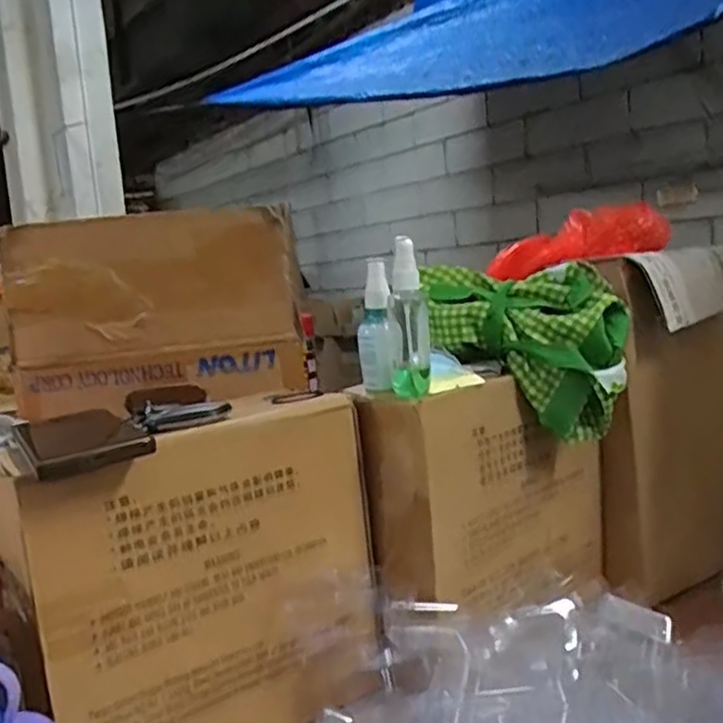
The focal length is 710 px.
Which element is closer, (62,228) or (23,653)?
(23,653)

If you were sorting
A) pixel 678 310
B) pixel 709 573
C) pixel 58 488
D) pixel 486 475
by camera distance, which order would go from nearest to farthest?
1. pixel 58 488
2. pixel 486 475
3. pixel 678 310
4. pixel 709 573

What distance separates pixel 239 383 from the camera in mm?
819

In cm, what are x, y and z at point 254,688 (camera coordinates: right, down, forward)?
(-8.9, 27.1, 59.2)

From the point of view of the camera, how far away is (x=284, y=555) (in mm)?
606

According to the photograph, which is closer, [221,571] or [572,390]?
[221,571]

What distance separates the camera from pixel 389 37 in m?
2.595

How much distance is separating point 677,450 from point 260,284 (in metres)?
0.515

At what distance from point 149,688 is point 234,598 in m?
0.088

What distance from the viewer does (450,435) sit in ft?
2.049

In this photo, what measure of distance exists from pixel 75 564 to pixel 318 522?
206 mm

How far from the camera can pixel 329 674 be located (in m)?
0.600

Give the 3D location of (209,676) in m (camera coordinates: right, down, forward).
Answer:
(-0.121, 0.250, 0.566)

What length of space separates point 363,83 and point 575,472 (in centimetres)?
215.2

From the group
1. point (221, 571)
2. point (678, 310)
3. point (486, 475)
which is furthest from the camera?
point (678, 310)

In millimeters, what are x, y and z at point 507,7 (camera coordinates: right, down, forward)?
(499, -1210, 2439)

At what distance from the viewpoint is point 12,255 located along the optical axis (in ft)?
2.639

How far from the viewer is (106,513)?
511mm

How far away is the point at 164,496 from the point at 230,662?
154 mm

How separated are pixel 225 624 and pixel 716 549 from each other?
0.622 m

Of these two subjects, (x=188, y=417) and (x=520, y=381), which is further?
(x=520, y=381)

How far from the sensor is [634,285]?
2.514 ft

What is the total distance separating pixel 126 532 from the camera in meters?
0.521
